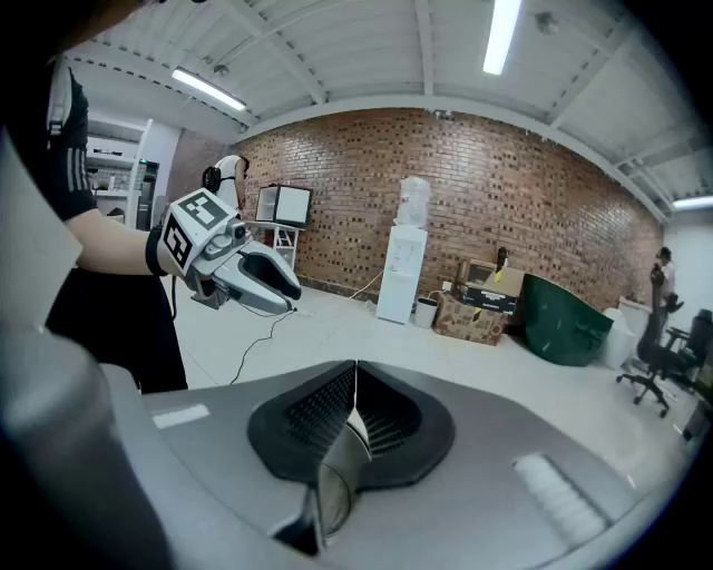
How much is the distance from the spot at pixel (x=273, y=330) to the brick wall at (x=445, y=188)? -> A string stretched from the spot at pixel (x=273, y=330) to the brick wall at (x=445, y=188) would measure 2.02 m.
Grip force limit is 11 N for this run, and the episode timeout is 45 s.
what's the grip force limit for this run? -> 11 N
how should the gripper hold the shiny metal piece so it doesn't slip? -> Firm, steady grip
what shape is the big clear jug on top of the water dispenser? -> It's roughly cylindrical.
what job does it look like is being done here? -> Someone seems to be using handheld grippers to pick up and handle a shiny metal object, maybe to record a demo.
